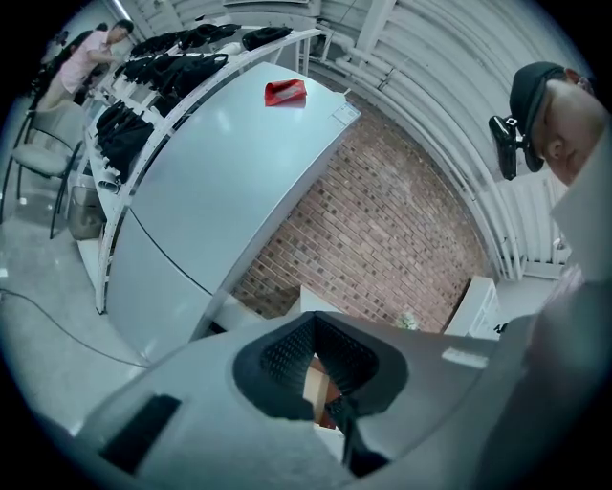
How far is the point at x=279, y=267 from me, looking through this camera? Answer in centimeters.
Answer: 101.4
depth of the point at x=367, y=189 relative to the point at x=263, y=125, how much more
Answer in centimeters.
Answer: 69.1
For this photo, is the point at x=308, y=198 or the point at x=261, y=123 closer to the camera?
Answer: point at x=261, y=123
How far is the point at x=237, y=180 from where the picture was taken? Answer in centimeters.
Answer: 38.3
Give me the range from the camera to the point at x=212, y=251. Answer in centimeters.
Answer: 38.3
I want to know how far the point at x=367, y=189 is from the point at x=279, y=267. Answer in centimeters.
Answer: 91.1
How far is the point at x=261, y=123 from the point at x=263, y=125? Answer in centimeters.
Answer: 1.1
